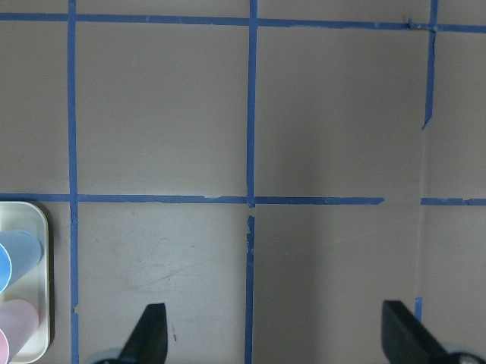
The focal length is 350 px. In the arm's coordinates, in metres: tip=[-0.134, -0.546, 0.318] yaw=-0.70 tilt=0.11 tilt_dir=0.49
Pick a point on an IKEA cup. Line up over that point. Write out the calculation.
IKEA cup: at (20, 249)
Spot straight below the gripper: (247, 222)
Offset right in the image ≈ -0.273 m
Offset up in the image ≈ -0.019 m
Image right, in the arm's axes = (cos(yaw), sin(yaw)) = (cos(-0.70), sin(-0.70)) = (0.765, -0.644)
Image up, in the arm's axes = (-sin(yaw), cos(yaw)) = (0.644, 0.765)
Move = offset right * image right + offset up * image up = -0.273 * (0.765, -0.644) + (-0.019) * (0.644, 0.765) = (-0.221, 0.161) m
Target = tip + move = (-0.134, -0.546) + (-0.221, 0.161) = (-0.355, -0.385) m
Distance to move = sqrt((-0.221)^2 + 0.161^2) = 0.273 m
Lined up to begin with (within 0.02 m)? 0.273 >= 0.02, so no
